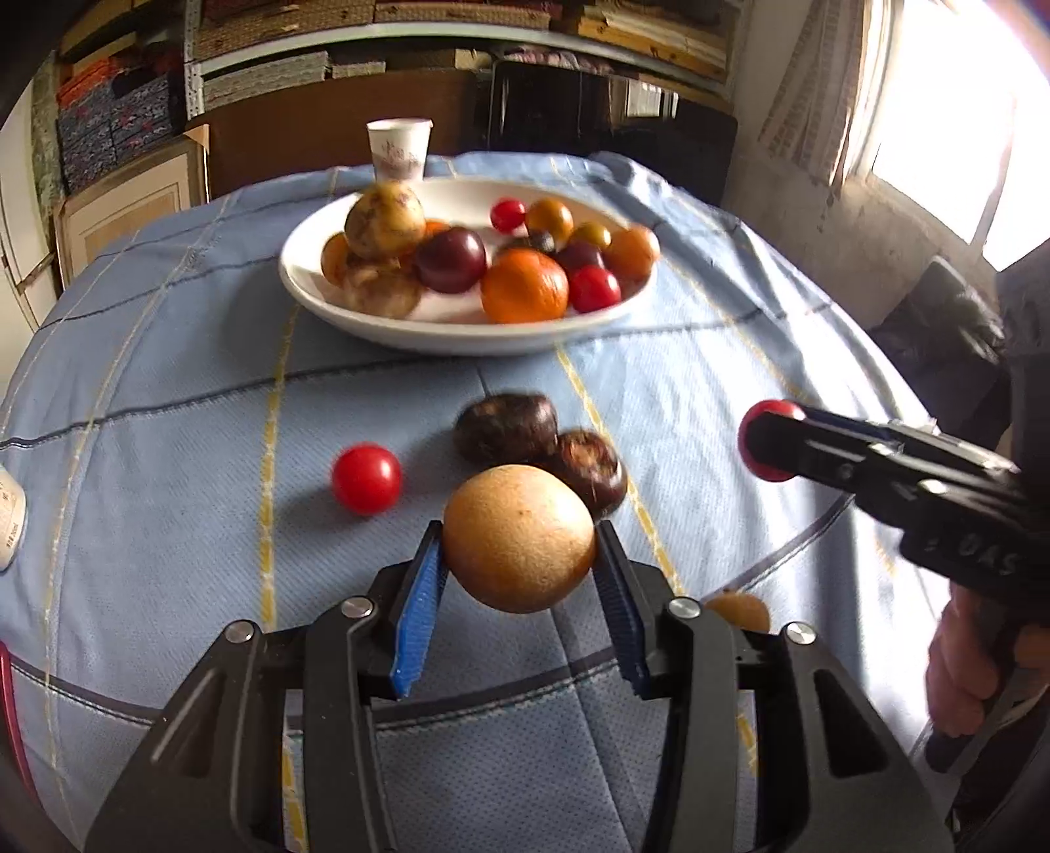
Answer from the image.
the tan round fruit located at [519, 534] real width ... 0.043 m
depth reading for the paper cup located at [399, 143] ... 0.333 m
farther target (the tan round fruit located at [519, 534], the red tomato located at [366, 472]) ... the red tomato
